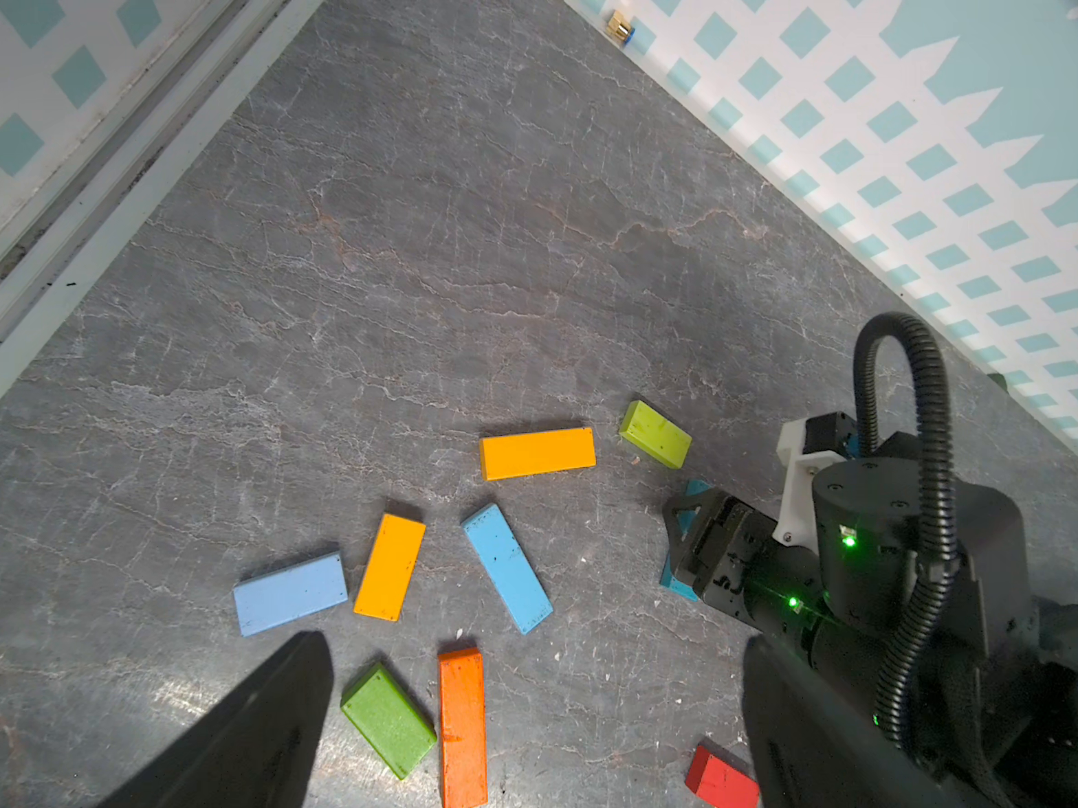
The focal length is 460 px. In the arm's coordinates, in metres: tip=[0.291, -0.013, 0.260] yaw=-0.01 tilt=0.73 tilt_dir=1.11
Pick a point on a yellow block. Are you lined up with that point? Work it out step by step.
Yellow block: at (391, 565)
Going straight down, the gripper lands at: (408, 539)
Offset right in the image: about -0.010 m
Offset up in the image: about -0.015 m
Image right, in the arm's axes = (cos(yaw), sin(yaw)) = (cos(-0.01), sin(-0.01)) = (1.000, -0.010)
Image up, in the arm's axes = (-sin(yaw), cos(yaw)) = (0.010, 1.000)
Move = offset right * image right + offset up * image up = -0.010 * (1.000, -0.010) + (-0.015) * (0.010, 1.000) = (-0.010, -0.015) m
Goal = tip + move = (0.291, -0.013) + (-0.010, -0.015) = (0.281, -0.028) m
Distance to move = sqrt((-0.010)^2 + (-0.015)^2) = 0.018 m
Lined up (within 0.02 m)? 0.018 < 0.02, so yes
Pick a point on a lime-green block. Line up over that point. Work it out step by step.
Lime-green block: at (382, 714)
Going straight down, the gripper lands at: (408, 539)
Offset right in the image: about -0.011 m
Offset up in the image: about -0.100 m
Image right, in the arm's axes = (cos(yaw), sin(yaw)) = (cos(-0.01), sin(-0.01)) = (1.000, -0.010)
Image up, in the arm's axes = (-sin(yaw), cos(yaw)) = (0.010, 1.000)
Move = offset right * image right + offset up * image up = -0.011 * (1.000, -0.010) + (-0.100) * (0.010, 1.000) = (-0.012, -0.100) m
Goal = tip + move = (0.291, -0.013) + (-0.012, -0.100) = (0.279, -0.113) m
Distance to move = sqrt((-0.012)^2 + (-0.100)^2) = 0.101 m
Already lined up (within 0.02 m)? 0.101 >= 0.02, so no
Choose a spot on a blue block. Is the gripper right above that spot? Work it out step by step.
Blue block: at (515, 579)
Going straight down, the gripper lands at: (408, 539)
Offset right in the image: about 0.075 m
Offset up in the image: about -0.029 m
Image right, in the arm's axes = (cos(yaw), sin(yaw)) = (cos(-0.01), sin(-0.01)) = (1.000, -0.010)
Image up, in the arm's axes = (-sin(yaw), cos(yaw)) = (0.010, 1.000)
Move = offset right * image right + offset up * image up = 0.075 * (1.000, -0.010) + (-0.029) * (0.010, 1.000) = (0.075, -0.030) m
Goal = tip + move = (0.291, -0.013) + (0.075, -0.030) = (0.366, -0.043) m
Distance to move = sqrt(0.075^2 + (-0.030)^2) = 0.081 m
Lined up (within 0.02 m)? 0.081 >= 0.02, so no
